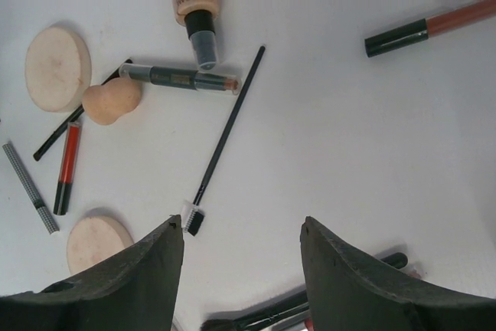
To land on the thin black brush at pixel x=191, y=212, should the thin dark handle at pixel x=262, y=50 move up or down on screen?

down

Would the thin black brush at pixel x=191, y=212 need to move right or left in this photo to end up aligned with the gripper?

right

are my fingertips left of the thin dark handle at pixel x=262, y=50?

yes

